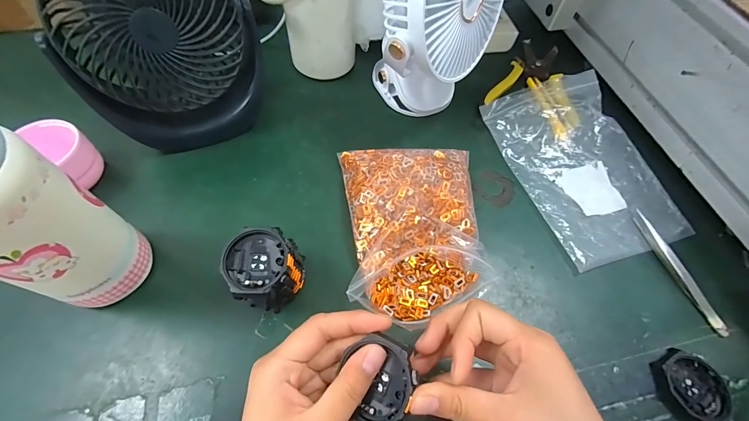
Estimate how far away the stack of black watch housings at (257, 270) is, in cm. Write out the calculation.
Opposite edges: (275, 227), (275, 313)
Actual size across the line of sight ≈ 7.0 cm
Size in the image = 313 - 227 = 86 px
Focal length ≈ 330 px
Distance from the camera = focal length × actual size / size in the image = 330 × 7.0 / 86 = 26.9 cm
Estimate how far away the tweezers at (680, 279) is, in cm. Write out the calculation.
Opposite edges: (632, 210), (727, 336)
Actual size across the line of sight ≈ 15.2 cm
Size in the image = √((727 - 632)² + (336 - 210)²) = 158 px
Distance from the camera = focal length × actual size / size in the image = 330 × 15.2 / 158 = 31.7 cm
